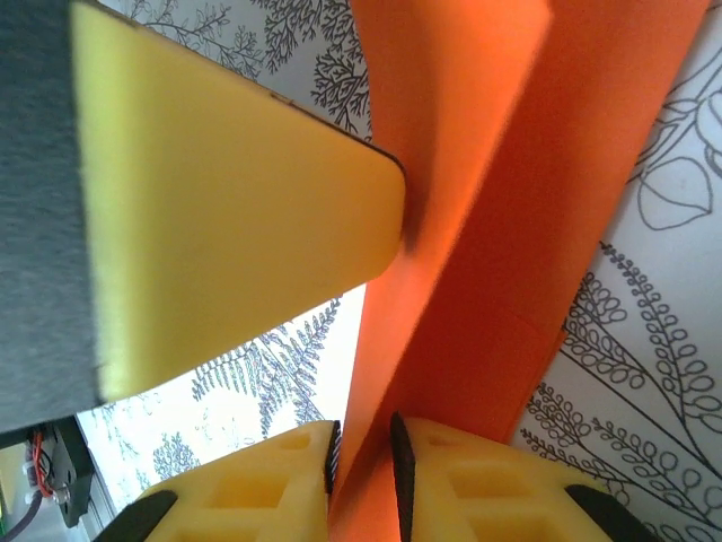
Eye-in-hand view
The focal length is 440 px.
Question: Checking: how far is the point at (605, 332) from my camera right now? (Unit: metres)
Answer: about 0.067 meters

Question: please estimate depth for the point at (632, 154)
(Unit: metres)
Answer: about 0.061 meters

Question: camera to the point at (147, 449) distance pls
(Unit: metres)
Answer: about 0.208 meters

